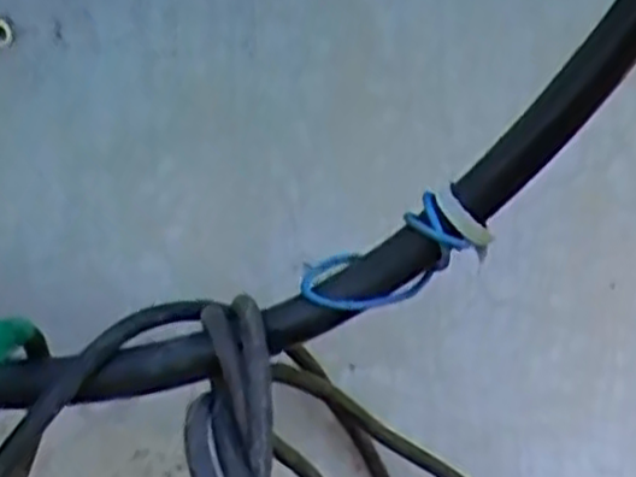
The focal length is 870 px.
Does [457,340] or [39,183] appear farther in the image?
[457,340]

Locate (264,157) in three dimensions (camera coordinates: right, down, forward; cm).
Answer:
(-2.6, -4.0, 42.8)

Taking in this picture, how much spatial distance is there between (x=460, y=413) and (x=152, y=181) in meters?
0.216

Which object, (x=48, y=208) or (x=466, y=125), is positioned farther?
(x=466, y=125)

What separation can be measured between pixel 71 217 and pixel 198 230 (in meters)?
0.059

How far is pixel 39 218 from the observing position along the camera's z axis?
396 mm

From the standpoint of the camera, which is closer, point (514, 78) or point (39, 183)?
point (39, 183)

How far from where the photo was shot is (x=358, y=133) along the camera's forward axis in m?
0.446

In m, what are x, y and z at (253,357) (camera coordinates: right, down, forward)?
(-0.024, 0.044, 0.323)

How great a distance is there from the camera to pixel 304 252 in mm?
438

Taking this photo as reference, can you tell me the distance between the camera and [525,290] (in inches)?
18.77

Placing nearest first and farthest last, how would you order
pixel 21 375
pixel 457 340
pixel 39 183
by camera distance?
pixel 21 375 → pixel 39 183 → pixel 457 340

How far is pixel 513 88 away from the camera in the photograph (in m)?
0.476

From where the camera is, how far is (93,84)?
39.5 centimetres

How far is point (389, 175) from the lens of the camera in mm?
452

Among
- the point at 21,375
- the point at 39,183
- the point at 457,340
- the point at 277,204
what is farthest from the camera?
the point at 457,340

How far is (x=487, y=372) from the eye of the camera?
1.606ft

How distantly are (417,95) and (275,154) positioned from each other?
82mm

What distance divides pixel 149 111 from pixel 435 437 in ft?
0.776

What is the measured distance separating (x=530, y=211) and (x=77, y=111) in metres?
0.240

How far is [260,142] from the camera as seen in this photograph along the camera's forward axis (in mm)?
427

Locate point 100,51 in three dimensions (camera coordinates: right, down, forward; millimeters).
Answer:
(-97, -84, 393)

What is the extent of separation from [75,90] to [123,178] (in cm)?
4.5
